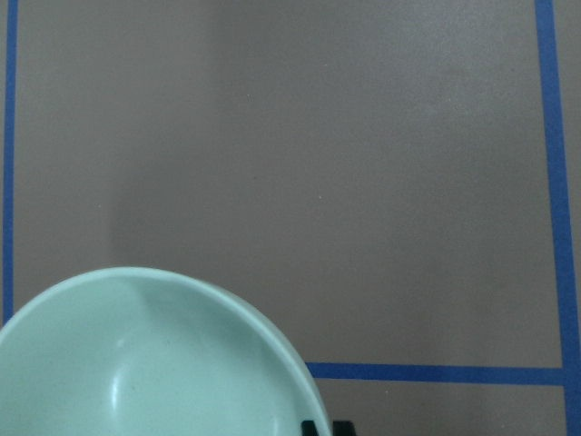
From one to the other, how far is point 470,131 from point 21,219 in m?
0.34

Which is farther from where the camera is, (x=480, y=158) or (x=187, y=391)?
(x=480, y=158)

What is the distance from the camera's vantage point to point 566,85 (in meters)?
0.25

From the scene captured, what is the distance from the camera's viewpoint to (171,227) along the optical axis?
30.7cm

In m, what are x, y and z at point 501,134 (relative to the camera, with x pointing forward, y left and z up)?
(0.259, -0.131, 0.051)

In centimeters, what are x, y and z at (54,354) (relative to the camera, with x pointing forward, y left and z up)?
(19.1, 10.8, -6.3)

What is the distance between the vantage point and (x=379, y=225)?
273 mm

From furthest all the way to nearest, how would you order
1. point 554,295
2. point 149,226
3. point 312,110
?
1. point 149,226
2. point 312,110
3. point 554,295

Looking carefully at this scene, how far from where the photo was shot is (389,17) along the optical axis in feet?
0.92

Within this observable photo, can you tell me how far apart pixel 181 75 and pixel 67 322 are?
0.649ft

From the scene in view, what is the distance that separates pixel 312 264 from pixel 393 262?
0.05 m

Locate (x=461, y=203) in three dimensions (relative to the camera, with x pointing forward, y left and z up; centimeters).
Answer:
(26.2, -10.7, 0.8)

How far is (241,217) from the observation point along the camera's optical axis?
0.967 ft

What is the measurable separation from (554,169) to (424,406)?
165 millimetres

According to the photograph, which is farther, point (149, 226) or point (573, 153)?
point (149, 226)

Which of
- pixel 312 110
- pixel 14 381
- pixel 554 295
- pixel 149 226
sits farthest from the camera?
pixel 149 226

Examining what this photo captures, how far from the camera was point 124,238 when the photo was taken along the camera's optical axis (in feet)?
1.03

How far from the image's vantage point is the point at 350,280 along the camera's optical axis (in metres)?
0.28

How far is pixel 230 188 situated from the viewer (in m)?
0.30

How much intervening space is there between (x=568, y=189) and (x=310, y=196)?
157 mm

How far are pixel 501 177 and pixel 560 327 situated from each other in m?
0.09

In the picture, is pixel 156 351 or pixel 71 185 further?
pixel 71 185

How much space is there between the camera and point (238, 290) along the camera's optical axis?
0.957 ft
